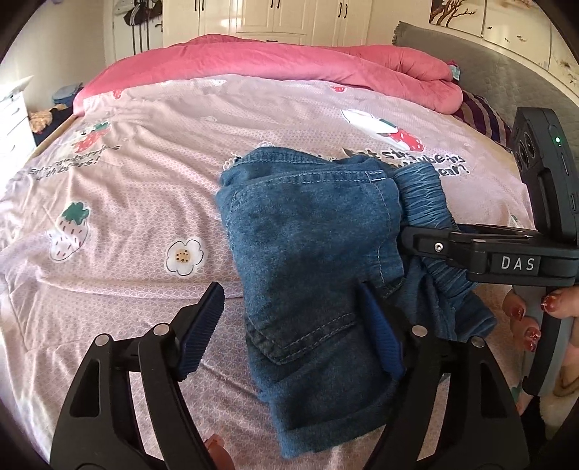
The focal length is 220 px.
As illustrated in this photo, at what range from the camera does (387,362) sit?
0.224ft

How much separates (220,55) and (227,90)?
7.69 inches

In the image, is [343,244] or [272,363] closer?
[272,363]

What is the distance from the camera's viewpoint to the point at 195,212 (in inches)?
7.13

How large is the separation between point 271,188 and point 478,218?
27.9 cm

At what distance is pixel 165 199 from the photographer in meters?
0.19

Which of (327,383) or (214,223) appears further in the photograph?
(214,223)

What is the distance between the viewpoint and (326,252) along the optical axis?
0.11 meters

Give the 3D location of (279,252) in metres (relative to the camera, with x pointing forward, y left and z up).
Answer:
(0.105, 0.004, -0.010)

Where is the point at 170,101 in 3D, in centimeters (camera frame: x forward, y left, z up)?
(35.1, 24.1, 26.2)

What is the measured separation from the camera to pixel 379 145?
298mm

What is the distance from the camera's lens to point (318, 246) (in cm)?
10.8

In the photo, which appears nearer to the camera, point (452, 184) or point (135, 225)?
point (135, 225)

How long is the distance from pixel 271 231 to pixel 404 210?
0.09m

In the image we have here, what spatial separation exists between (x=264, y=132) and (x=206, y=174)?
4.42 inches

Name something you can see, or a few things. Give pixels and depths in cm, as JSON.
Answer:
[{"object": "bed", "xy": [145, 202], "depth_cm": 18.2}]

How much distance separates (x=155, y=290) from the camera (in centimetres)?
13.0

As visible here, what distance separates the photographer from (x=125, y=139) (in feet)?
0.85
